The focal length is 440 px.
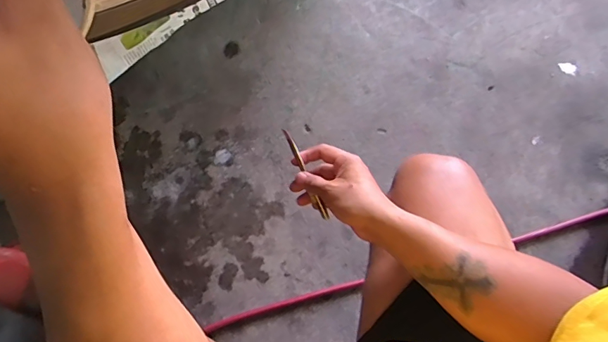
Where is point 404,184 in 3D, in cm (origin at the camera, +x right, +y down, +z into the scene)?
(13.7, 1.8, 60.5)

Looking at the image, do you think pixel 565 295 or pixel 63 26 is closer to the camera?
pixel 63 26

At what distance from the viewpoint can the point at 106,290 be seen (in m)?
0.214

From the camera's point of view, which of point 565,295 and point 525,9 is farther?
point 525,9

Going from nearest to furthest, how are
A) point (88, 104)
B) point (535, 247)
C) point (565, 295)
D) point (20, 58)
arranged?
point (20, 58) < point (88, 104) < point (565, 295) < point (535, 247)

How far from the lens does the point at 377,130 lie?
939 mm

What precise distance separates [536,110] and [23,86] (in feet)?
3.372

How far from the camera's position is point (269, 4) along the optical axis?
1004 mm

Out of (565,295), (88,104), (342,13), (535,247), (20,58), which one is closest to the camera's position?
(20,58)

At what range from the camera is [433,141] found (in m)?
0.937

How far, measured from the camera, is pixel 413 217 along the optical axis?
20.39 inches

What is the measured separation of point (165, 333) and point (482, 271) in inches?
13.60

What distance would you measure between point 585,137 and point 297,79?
2.072 feet

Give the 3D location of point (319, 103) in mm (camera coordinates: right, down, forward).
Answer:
(34, -146, 949)

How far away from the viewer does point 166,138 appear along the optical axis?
0.927 meters

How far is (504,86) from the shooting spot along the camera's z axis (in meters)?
0.983

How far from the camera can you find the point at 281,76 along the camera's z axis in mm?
963

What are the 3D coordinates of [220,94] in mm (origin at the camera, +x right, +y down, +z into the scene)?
(-181, -165, 956)

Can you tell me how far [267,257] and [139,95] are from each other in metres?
0.447

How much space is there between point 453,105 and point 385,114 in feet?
0.498

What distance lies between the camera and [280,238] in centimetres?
89.1

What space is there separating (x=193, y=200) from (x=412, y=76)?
539 millimetres

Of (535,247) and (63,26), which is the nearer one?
(63,26)
